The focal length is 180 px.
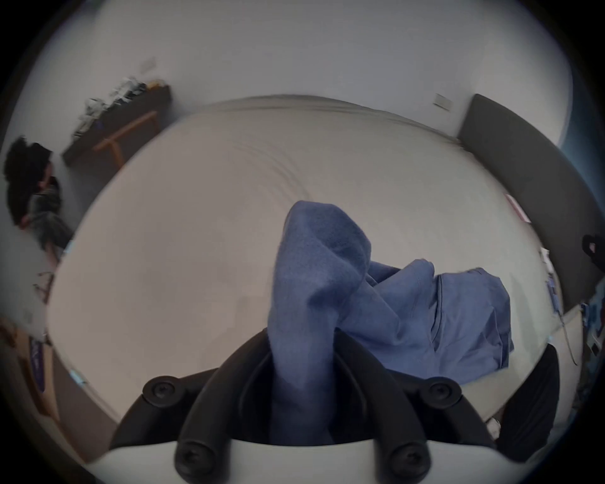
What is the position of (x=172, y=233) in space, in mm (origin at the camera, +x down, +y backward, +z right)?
(-16, -265, -231)

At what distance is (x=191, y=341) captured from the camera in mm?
176

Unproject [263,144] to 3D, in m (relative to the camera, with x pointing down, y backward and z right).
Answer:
(-0.284, -0.458, -0.112)

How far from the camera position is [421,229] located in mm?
303

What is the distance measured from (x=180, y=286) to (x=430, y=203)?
53.4 cm

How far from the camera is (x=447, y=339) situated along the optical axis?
6.80 inches

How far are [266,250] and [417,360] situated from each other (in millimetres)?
251

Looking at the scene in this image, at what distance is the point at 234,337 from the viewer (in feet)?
0.61

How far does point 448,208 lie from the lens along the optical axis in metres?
0.36

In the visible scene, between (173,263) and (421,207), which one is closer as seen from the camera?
(173,263)

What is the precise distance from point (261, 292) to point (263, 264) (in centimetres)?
4.2

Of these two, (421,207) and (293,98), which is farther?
(293,98)

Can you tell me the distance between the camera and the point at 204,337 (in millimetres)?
181

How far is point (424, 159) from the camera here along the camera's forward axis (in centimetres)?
51.9

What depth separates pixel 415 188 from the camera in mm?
386

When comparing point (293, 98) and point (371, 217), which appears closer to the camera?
point (371, 217)

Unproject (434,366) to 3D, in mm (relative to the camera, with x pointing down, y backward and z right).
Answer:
(157, -149, 166)

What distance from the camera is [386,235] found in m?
0.29

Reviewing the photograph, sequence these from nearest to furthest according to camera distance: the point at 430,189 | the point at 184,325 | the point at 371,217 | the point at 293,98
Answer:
the point at 184,325 → the point at 371,217 → the point at 430,189 → the point at 293,98

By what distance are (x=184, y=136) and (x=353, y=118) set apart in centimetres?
76.4

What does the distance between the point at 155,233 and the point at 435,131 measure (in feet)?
5.40

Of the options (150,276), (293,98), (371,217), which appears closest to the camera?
(150,276)

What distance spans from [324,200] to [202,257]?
230 millimetres
